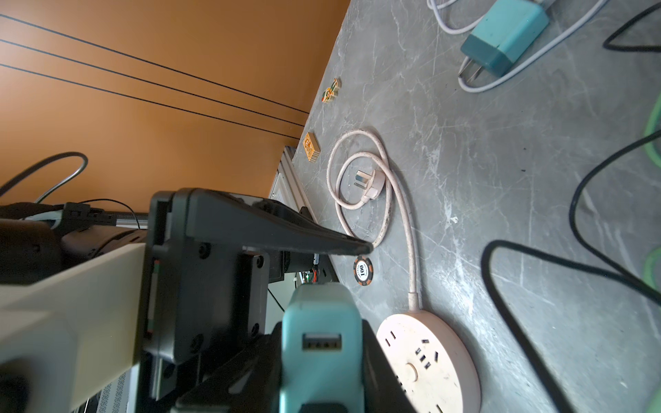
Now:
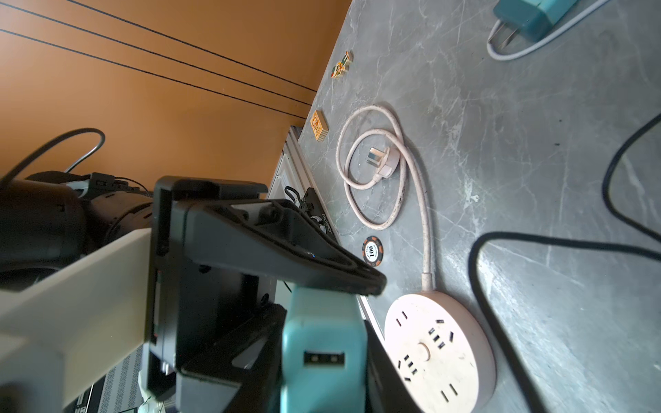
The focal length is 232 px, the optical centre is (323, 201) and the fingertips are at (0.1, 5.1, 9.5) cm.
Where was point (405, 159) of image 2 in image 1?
[389, 181]
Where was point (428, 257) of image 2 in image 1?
[414, 276]
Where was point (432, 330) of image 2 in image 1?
[419, 350]
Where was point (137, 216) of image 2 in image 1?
[122, 241]
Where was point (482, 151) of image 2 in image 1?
[459, 175]
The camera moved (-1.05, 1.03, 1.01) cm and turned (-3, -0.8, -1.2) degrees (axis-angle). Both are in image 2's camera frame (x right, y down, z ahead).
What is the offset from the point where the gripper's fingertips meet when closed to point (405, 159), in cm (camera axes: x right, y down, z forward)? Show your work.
In image 1: (389, 181)
Lens distortion: small, but non-square pixels can throw off triangulation
Depth by eye ≈ 28.8 cm
Right of the camera ≈ 10.2 cm
Down from the camera ≈ -4.9 cm
From the fingertips = (right, down, depth) − fingertips = (10.2, -4.9, 28.8) − (0.1, 5.1, 9.5) = (10.1, -10.0, 19.3) cm
Between the fingers? no
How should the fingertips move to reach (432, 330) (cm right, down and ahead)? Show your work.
In image 1: (419, 350)
Lens distortion: small
With the camera's turn undone = (419, 350) rotated by (3, 0.8, 1.2) degrees = (417, 336)
Shift in x = 417 − 432 = -15 px
Pixels from centre = 417 − 323 = 94 px
Depth = (focal length × move right − pixels from centre × move ahead) ÷ shift = (232 × (-1.05) − 94 × 1.01) ÷ (-15) = (-243.6 − 94.94) ÷ (-15) = -338.54 ÷ (-15) = 22.6 cm
Right of the camera ≈ 10.7 cm
Down from the camera ≈ 11.8 cm
From the fingertips = (right, down, depth) − fingertips = (10.7, 11.8, 22.6) − (0.1, 5.1, 9.5) = (10.6, 6.7, 13.1) cm
Between the fingers? no
